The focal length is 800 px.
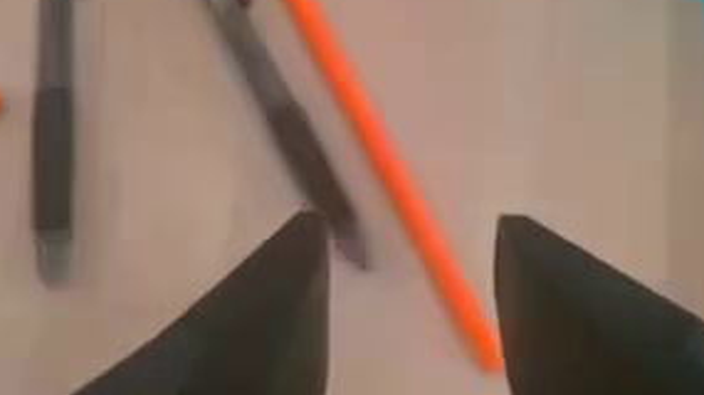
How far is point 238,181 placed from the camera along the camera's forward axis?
0.238 m

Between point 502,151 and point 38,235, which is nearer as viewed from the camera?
point 38,235

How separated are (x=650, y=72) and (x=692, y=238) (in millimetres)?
57

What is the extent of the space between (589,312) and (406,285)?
0.542 ft

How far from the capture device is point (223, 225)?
0.235 m

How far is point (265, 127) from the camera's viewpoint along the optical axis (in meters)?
0.242

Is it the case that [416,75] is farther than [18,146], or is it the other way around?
[416,75]

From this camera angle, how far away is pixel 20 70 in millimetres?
230

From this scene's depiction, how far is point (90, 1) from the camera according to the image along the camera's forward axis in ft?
0.777

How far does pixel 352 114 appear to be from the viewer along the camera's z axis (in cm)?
24.5

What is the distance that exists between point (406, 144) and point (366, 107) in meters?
0.017

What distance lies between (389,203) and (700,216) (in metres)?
0.105

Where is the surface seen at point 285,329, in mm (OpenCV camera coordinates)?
(-6, 12, 73)

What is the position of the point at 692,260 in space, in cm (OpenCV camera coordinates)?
(11.0, 2.0, 26.2)

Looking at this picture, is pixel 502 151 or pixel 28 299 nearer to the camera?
pixel 28 299

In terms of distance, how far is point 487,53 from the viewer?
0.260 metres

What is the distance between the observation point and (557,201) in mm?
256

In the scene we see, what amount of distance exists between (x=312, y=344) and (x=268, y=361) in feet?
0.070

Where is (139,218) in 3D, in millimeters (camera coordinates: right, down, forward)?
(-61, 6, 230)

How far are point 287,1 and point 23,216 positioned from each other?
3.97 inches

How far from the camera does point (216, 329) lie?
0.073 meters

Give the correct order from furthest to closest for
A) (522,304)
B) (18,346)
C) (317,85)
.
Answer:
1. (317,85)
2. (18,346)
3. (522,304)

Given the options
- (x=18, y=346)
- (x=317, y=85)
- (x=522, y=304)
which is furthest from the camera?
(x=317, y=85)
